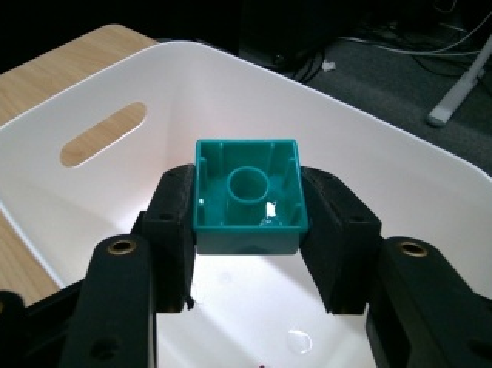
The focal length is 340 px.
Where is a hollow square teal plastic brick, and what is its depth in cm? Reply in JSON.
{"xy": [230, 196], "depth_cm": 9.8}
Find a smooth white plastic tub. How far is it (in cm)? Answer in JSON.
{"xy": [258, 324], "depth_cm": 26.8}
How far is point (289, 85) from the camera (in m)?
0.227
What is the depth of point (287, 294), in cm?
28.2
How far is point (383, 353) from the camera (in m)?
0.068
